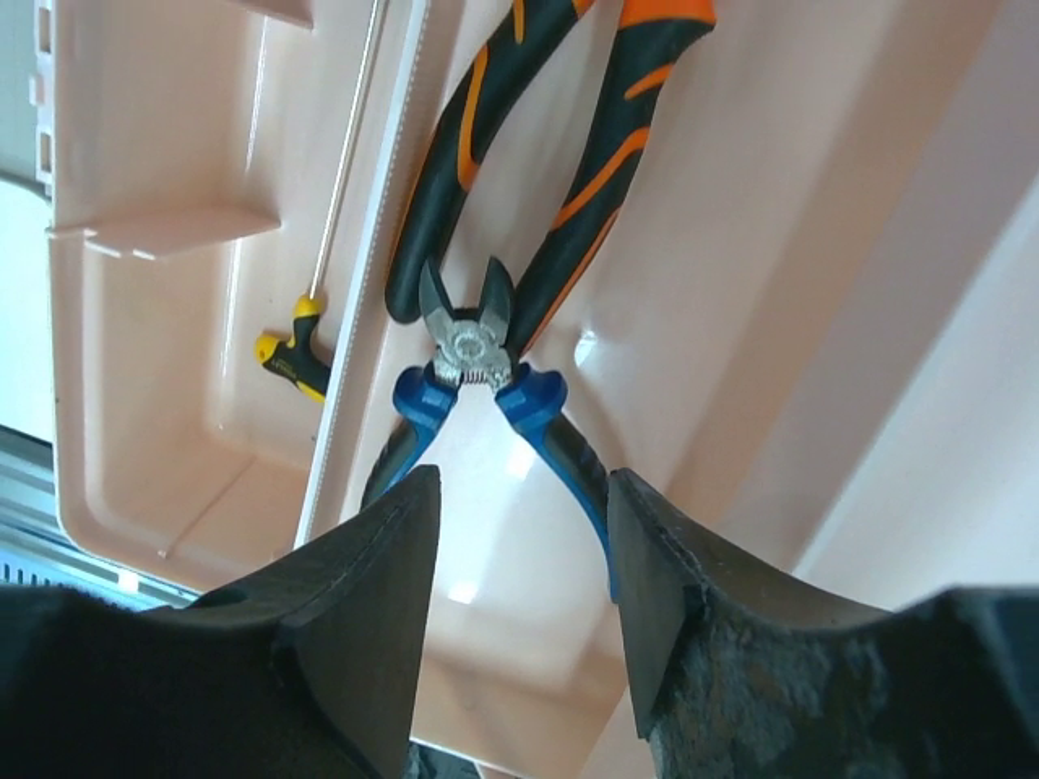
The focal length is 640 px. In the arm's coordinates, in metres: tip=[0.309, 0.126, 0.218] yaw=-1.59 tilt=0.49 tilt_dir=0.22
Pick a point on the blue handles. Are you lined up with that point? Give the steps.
Blue handles: pixel (544, 414)
Spot straight below the gripper: (545, 392)
Offset right in the image ≈ 0.000 m
Offset up in the image ≈ -0.006 m
Image right, in the arm's axes = (cos(yaw), sin(yaw)) = (cos(-1.59), sin(-1.59)) = (-0.019, -1.000)
Image up, in the arm's axes = (-sin(yaw), cos(yaw)) = (1.000, -0.019)
Move = offset right * image right + offset up * image up = 0.000 * (-0.019, -1.000) + (-0.006) * (1.000, -0.019) = (-0.006, 0.000) m
Goal = tip + move = (0.309, 0.126) + (-0.006, 0.000) = (0.303, 0.126) m
Distance to move = sqrt((-0.006)^2 + 0.000^2) = 0.006 m
Lined up (within 0.02 m)? 0.006 < 0.02, so yes
